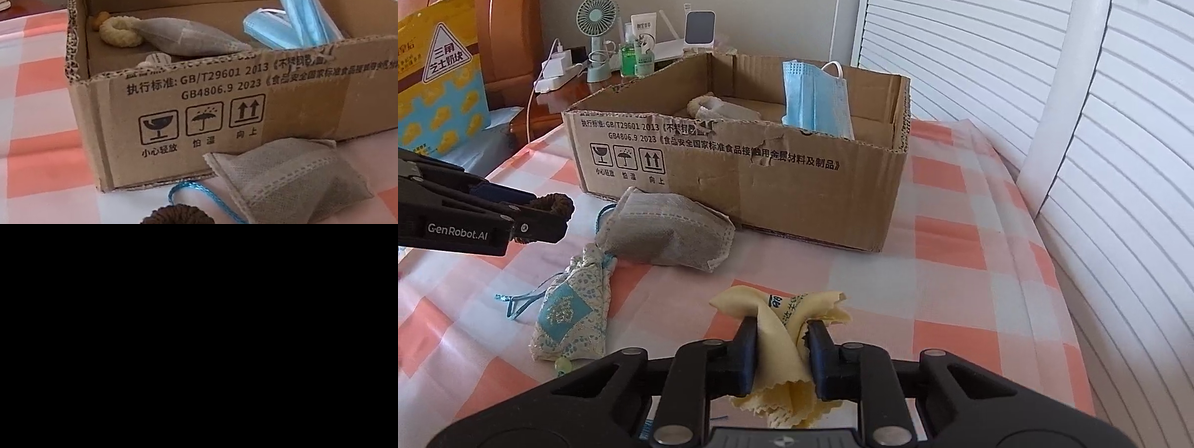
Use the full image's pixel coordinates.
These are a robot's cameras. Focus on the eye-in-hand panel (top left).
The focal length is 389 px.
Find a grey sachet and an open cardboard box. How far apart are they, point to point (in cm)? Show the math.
Grey sachet: at (190, 38), depth ~ 27.2 cm
Open cardboard box: at (284, 111), depth ~ 21.3 cm
Offset in the image plane ~ 7.7 cm
Depth offset = 27.2 - 21.3 = 5.9 cm
Total distance = sqrt(offset in the image plane**2 + depth offset**2) = sqrt(7.7**2 + 5.9**2) = 9.7 cm
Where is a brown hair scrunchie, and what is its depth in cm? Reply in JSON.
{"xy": [175, 215], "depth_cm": 15.2}
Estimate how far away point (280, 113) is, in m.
0.214
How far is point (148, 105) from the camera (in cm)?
18.6
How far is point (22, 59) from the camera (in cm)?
34.6
